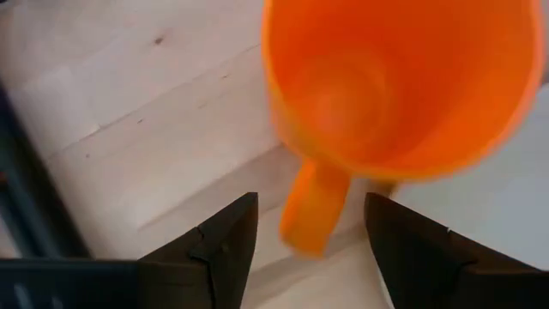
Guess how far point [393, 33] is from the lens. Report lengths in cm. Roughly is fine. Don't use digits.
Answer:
Fourteen centimetres.
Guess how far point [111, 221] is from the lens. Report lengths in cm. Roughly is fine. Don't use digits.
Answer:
Seventeen centimetres.
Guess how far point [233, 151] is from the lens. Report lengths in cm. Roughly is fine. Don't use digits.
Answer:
Seventeen centimetres.
